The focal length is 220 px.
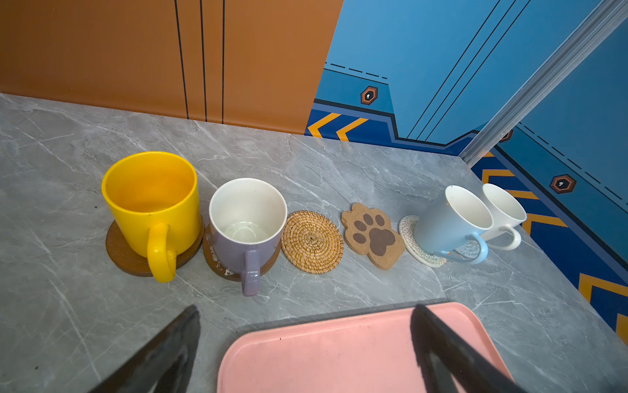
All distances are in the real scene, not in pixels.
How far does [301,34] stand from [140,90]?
0.335m

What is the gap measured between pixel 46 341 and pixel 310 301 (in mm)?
271

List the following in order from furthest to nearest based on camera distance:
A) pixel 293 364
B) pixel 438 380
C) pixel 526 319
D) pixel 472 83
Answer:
pixel 472 83 > pixel 526 319 > pixel 293 364 > pixel 438 380

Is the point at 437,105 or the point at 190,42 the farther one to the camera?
the point at 437,105

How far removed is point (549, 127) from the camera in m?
0.584

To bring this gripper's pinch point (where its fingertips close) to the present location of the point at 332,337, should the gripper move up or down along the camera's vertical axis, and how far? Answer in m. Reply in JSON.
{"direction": "down", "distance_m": 0.120}

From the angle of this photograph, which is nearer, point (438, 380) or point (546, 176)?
point (438, 380)

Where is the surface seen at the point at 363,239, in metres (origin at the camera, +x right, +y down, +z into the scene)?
(0.100, 0.078, 0.387)

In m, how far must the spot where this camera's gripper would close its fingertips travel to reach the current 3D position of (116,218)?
0.215

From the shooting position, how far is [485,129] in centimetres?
70.3

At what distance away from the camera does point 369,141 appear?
648 mm

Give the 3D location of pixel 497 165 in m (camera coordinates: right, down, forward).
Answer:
(0.602, -0.080, 0.693)

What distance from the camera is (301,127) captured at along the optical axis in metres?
0.570

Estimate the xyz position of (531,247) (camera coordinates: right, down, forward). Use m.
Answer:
(0.542, 0.122, 0.529)

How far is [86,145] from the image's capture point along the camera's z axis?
0.356m

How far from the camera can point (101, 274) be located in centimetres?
25.5

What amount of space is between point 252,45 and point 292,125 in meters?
0.187

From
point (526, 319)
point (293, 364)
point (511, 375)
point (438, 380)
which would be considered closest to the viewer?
point (438, 380)

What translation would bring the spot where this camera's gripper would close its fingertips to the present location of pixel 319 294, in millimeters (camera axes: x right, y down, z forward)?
(19, 84, 218)

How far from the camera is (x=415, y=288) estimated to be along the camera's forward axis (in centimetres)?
36.4

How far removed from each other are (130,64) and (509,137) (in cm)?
97.8

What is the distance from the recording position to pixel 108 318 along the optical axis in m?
0.233

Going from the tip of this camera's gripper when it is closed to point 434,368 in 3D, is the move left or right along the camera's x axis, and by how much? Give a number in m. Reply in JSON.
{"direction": "right", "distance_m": 0.048}

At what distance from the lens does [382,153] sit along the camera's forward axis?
604 mm

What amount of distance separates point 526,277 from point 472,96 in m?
0.440

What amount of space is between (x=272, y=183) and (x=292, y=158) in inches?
3.56

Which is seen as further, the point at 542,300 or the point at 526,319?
the point at 542,300
